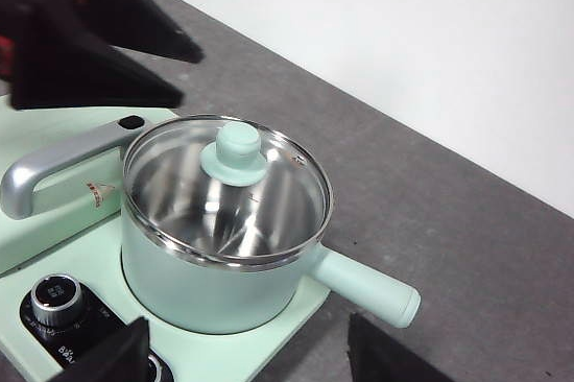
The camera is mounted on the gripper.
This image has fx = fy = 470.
[request] What is the depth gap between the gripper fingertips and the knob located at (57, 303), along the approach direction only?
[reply] Estimated 181 mm.
[request] Do we move right or left to line up with the knob located at (57, 303)?
[reply] Confirmed: left.
